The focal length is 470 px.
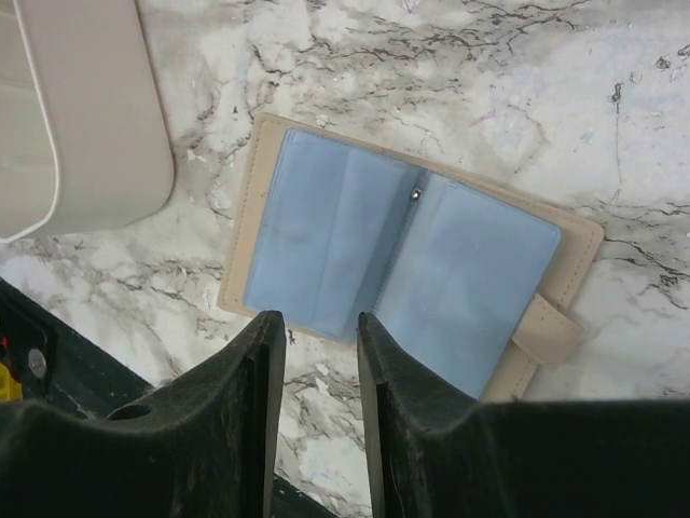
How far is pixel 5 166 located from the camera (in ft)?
0.977

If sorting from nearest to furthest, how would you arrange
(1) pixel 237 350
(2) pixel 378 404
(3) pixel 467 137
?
1. (2) pixel 378 404
2. (1) pixel 237 350
3. (3) pixel 467 137

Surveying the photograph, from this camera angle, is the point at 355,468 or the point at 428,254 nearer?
the point at 428,254

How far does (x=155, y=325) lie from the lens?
1.103 ft

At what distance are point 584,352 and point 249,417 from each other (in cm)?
15.6

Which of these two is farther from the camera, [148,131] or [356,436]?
[148,131]

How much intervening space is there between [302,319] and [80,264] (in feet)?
0.784

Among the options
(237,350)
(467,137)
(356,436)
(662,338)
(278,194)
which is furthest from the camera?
(356,436)

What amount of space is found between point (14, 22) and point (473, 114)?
1.079 ft

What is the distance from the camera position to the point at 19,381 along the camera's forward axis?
0.452 metres

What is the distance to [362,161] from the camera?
8.28 inches

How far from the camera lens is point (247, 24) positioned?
10.24 inches

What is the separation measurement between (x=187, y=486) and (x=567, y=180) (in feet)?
0.594

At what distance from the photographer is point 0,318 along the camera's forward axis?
442 millimetres

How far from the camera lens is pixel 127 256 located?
343mm

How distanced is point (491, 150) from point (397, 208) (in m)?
0.047

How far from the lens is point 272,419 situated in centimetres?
11.9

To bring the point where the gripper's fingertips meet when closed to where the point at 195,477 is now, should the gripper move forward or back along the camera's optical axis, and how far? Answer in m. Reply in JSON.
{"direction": "back", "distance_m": 0.090}

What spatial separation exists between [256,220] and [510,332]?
152mm

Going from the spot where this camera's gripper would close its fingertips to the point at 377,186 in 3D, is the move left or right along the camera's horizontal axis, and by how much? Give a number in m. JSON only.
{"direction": "right", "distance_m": 0.023}

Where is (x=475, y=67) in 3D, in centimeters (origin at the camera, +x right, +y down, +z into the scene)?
(5.6, -8.2, 20.1)

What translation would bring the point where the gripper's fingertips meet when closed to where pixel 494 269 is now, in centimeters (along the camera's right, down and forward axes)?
(7.0, -1.6, 4.7)

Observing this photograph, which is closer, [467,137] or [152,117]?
[467,137]

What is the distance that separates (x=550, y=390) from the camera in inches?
7.95

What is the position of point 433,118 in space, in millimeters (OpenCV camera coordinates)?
(40, -64, 213)

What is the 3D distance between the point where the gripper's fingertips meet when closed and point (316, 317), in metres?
0.091

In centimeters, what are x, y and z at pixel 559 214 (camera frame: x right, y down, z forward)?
(8.7, -1.8, 19.1)
